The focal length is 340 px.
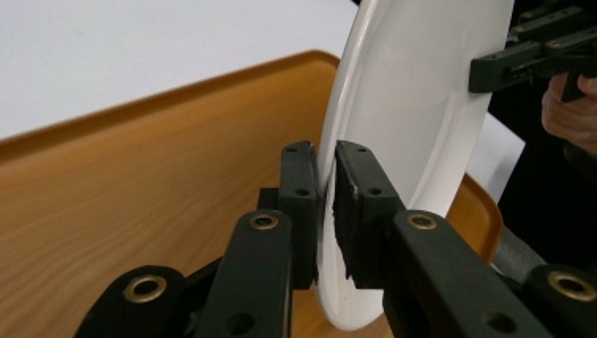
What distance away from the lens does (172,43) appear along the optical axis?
1.021 ft

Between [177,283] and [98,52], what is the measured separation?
0.27 m

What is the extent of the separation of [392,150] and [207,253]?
0.12 meters

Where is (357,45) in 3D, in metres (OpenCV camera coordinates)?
(0.017, -0.035, 0.097)

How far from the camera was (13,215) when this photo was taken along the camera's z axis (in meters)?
0.17

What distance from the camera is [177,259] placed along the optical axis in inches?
7.65

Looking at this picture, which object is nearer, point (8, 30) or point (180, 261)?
point (180, 261)

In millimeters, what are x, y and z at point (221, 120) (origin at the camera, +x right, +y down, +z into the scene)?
(-61, -38, 273)

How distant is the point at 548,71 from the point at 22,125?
0.33 meters

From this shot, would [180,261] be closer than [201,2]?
Yes

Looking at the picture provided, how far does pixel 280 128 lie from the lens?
0.30 metres

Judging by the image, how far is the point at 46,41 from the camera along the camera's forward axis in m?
0.25

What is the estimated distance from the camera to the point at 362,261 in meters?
0.08

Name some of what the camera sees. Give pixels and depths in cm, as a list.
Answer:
- plate (417,100): 18.5 cm

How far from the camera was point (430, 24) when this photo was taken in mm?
167

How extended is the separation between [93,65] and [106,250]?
15.3cm

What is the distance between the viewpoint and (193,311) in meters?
0.06

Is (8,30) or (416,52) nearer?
(416,52)
